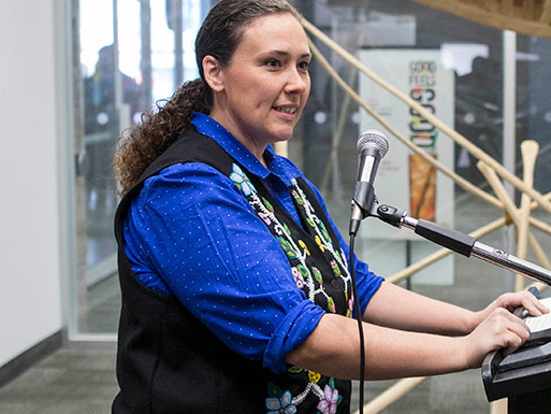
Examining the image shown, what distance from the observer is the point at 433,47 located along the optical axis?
4514mm

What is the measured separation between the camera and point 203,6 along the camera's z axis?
15.5ft

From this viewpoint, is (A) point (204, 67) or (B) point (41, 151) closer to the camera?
(A) point (204, 67)

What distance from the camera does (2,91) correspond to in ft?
13.6

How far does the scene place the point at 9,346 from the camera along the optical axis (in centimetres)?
425

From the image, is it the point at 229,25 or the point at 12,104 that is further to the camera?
the point at 12,104

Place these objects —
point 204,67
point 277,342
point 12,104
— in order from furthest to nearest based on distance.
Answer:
point 12,104 > point 204,67 > point 277,342

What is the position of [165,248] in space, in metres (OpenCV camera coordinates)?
(-0.12, 0.05, 1.16)

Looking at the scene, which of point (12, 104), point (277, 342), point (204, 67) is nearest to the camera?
point (277, 342)

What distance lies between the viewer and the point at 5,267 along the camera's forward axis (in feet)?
13.7

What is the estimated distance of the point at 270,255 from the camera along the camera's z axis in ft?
3.72

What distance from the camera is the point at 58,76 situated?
183 inches

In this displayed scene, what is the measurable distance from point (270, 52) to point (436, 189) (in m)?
3.45

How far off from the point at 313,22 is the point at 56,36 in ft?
3.73

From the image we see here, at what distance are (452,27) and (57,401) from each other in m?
2.32

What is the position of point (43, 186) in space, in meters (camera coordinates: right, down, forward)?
(-1.00, -0.09, 4.55)

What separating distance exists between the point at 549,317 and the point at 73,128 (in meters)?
3.75

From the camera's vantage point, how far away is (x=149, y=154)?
1333 mm

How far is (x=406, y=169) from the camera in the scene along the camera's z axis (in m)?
4.62

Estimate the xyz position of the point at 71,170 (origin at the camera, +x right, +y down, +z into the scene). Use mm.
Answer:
(-918, -165, 4733)

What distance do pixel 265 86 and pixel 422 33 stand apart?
340 cm

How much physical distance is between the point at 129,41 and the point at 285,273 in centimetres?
374

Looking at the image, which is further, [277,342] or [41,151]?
[41,151]
